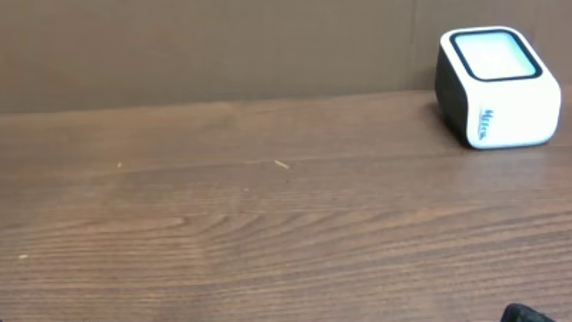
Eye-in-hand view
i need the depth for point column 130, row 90 The camera is separated from point column 130, row 90 by 0.618 m.
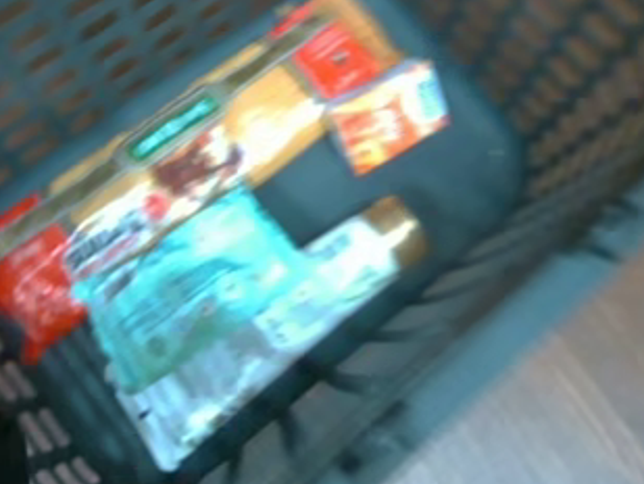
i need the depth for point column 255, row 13 The camera is separated from point column 255, row 13 by 0.474 m.
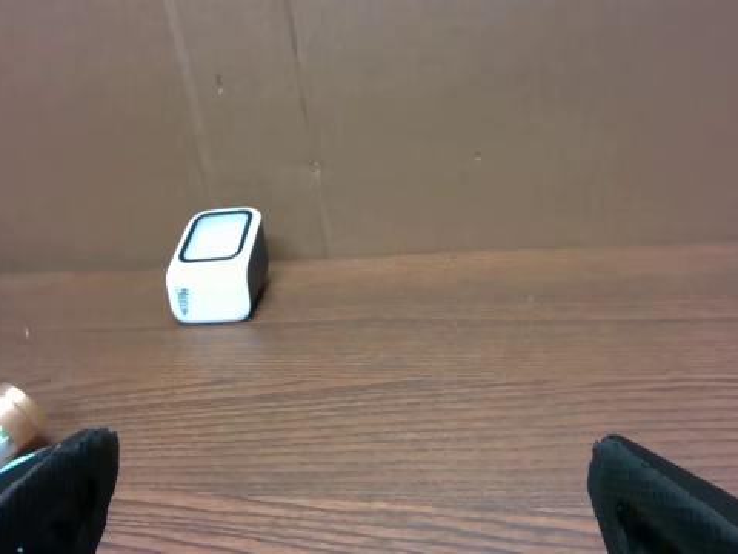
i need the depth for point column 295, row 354 The camera is separated from point column 295, row 354 by 0.464 m.
